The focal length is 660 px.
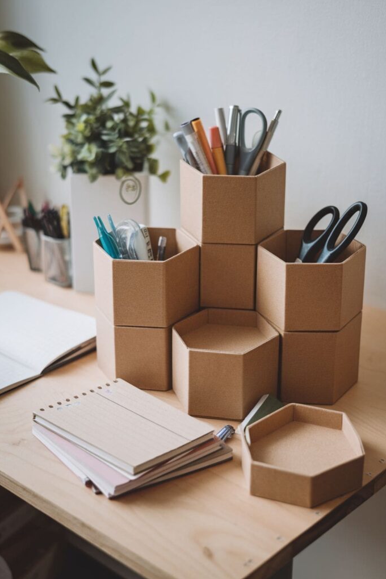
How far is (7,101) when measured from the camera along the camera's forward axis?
4.92 feet

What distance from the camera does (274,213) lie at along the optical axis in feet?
2.79

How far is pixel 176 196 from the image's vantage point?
48.6 inches

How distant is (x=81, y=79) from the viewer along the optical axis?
1326 millimetres

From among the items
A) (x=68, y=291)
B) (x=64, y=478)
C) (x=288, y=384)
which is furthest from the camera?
(x=68, y=291)

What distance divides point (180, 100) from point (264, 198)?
1.43ft

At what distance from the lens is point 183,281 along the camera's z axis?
2.68 feet

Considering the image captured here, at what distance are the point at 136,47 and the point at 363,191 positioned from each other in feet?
1.69

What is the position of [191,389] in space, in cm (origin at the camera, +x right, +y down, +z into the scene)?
(0, 12, 76)

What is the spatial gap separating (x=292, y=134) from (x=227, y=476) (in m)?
0.59

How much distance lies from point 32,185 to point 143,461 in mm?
1022

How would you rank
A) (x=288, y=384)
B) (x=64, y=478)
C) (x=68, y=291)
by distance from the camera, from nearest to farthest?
(x=64, y=478) → (x=288, y=384) → (x=68, y=291)

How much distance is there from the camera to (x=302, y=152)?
3.44ft

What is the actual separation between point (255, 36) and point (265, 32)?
0.06 ft

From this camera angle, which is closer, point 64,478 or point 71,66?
point 64,478

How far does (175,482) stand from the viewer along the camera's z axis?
66 centimetres

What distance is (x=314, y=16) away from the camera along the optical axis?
3.18 feet

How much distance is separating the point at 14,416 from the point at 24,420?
0.6 inches

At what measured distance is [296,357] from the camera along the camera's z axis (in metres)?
0.79

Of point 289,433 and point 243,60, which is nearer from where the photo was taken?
point 289,433

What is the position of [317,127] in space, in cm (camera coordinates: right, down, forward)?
(19, -25, 102)

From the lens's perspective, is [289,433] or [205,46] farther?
[205,46]

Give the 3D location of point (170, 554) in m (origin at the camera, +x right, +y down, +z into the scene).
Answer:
(-0.02, 0.23, 0.56)
